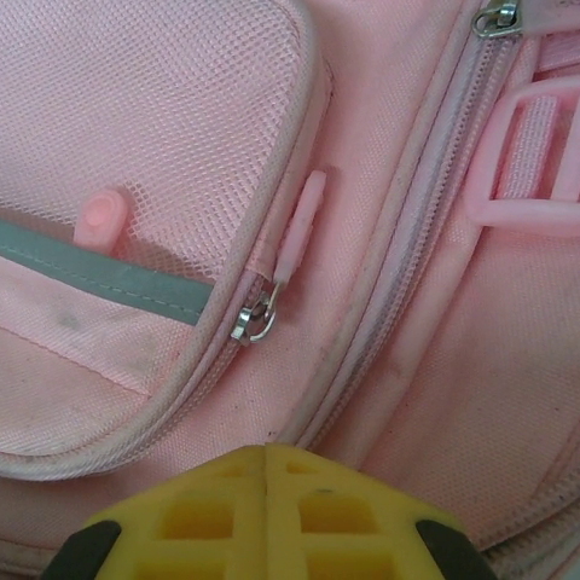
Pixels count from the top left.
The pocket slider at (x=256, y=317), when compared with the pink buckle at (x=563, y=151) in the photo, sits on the left.
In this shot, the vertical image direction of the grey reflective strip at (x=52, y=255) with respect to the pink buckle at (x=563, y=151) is down.
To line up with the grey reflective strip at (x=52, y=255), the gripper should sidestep left.
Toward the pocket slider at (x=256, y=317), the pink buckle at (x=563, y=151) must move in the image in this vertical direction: down.
